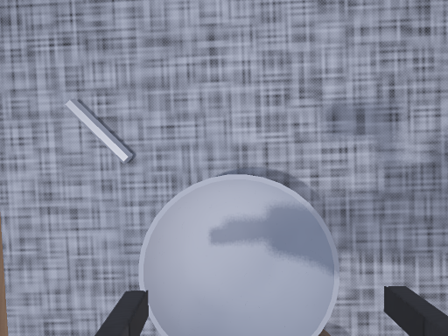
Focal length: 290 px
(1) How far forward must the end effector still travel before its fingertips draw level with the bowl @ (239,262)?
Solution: Approx. 80 mm
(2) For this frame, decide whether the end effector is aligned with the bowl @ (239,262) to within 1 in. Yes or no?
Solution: Yes
